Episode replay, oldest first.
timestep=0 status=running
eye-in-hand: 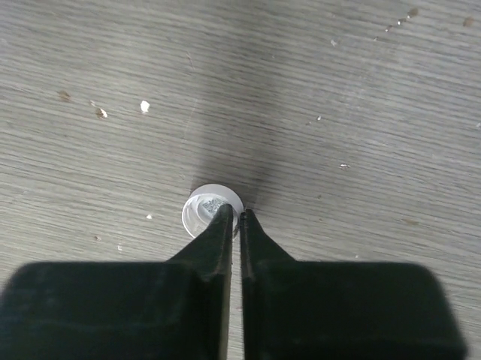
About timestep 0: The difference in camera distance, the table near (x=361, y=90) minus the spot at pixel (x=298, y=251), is -46 millimetres.
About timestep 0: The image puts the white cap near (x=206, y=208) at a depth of 148 millimetres.
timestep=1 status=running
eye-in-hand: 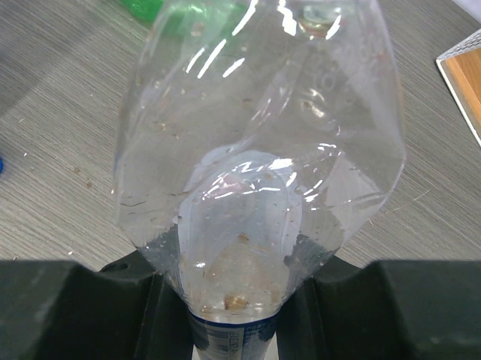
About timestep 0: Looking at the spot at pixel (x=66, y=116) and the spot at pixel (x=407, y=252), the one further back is the spot at pixel (x=407, y=252).
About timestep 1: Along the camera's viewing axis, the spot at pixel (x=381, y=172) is 313 millimetres out.
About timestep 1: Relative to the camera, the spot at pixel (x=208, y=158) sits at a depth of 275 millimetres.
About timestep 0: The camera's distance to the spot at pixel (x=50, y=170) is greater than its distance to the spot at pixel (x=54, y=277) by 119 millimetres.
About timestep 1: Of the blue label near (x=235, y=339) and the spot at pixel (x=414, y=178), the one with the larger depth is the spot at pixel (x=414, y=178).
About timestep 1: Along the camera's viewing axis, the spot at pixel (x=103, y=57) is 289 millimetres out.
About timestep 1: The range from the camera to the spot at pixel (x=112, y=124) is 277 millimetres.
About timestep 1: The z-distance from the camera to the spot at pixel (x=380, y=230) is 321 millimetres.
